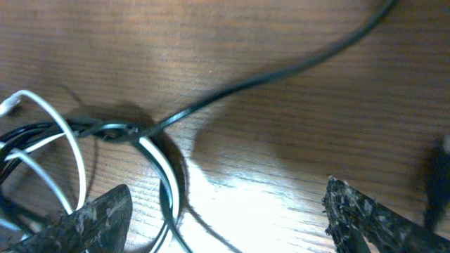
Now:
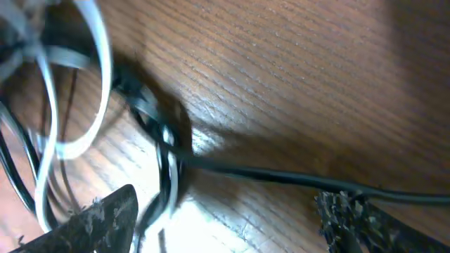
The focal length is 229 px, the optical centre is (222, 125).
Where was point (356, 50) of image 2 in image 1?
[135, 78]
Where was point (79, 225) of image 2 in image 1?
on the gripper
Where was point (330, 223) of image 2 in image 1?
on the gripper
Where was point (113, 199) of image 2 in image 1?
on the gripper
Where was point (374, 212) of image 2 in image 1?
on the gripper
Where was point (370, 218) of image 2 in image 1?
on the gripper
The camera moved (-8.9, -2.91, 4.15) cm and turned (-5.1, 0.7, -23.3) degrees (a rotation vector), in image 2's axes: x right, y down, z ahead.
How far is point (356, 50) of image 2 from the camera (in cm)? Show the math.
Same point in image 1: (135, 78)
Lens distortion: small
Corrected for the turn = (135, 78) rotated by (5.1, -0.7, 23.3) degrees = (160, 24)
Parallax in x = 160 - 356 = -196 px
Pixels from centre = 160 - 222 = -62 px
Depth = (focal length * move right - pixels from centre * move ahead) / parallax = (229 * (-8.9) - (-62) * 4.15) / (-196) = (-2038.1 - (-257.3)) / (-196) = -1780.8 / (-196) = 9.1 cm
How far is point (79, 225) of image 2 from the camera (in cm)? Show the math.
Same point in image 1: it moves with the camera, so can't triangulate
Estimated depth ≈ 6.4 cm
